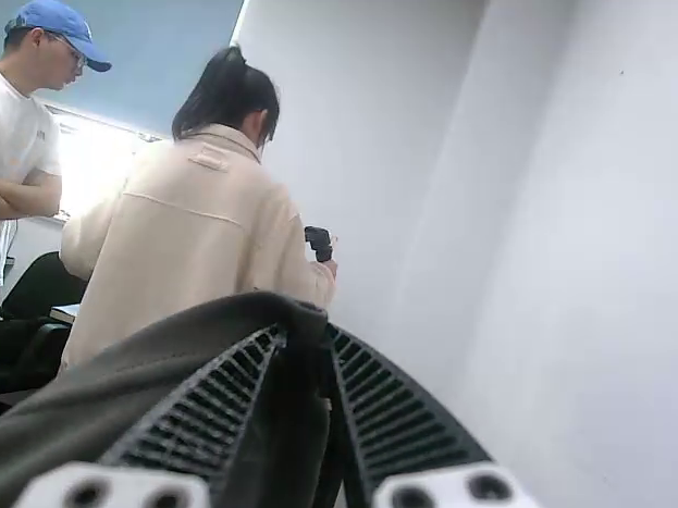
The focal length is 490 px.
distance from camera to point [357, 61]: 2.1 m.
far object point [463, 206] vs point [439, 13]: Point [439, 13].
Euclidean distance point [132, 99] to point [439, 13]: 1.5 m.
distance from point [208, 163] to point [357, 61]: 1.3 m.
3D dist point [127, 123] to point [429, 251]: 1.6 m.
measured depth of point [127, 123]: 2.3 m.
